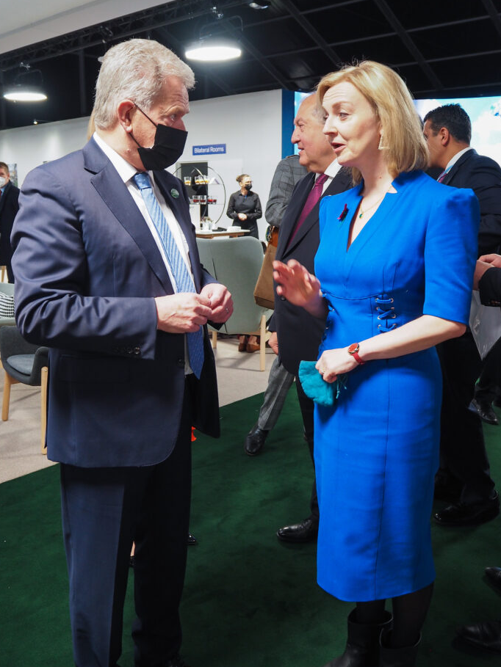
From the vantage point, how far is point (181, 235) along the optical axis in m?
1.63

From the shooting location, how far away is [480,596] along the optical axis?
7.40 feet

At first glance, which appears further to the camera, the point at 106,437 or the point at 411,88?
the point at 411,88

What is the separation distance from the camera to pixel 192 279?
5.23 feet

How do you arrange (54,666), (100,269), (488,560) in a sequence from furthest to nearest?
1. (488,560)
2. (54,666)
3. (100,269)

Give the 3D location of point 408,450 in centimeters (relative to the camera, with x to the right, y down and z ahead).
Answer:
(38, 28, 150)

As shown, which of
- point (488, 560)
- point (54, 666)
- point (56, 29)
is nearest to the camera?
point (54, 666)

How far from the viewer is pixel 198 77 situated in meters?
13.7

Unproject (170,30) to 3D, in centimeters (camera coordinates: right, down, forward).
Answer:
(-161, -614, 1231)

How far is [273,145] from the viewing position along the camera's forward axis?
12.9 m

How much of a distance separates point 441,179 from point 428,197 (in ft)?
5.41

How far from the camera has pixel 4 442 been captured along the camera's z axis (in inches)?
147

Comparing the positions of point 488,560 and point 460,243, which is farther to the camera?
point 488,560

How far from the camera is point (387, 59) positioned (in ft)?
35.0

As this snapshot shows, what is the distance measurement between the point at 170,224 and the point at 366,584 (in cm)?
104

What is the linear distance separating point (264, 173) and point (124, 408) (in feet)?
40.3

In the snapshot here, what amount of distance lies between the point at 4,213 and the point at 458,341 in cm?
691

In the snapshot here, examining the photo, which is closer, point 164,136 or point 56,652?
point 164,136

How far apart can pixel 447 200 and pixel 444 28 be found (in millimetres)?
9916

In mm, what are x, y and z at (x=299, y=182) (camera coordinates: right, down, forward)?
(198, -615, 2486)

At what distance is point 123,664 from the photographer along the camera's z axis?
1.88 metres

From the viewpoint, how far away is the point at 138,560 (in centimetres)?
172

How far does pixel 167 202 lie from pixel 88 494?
2.57 feet
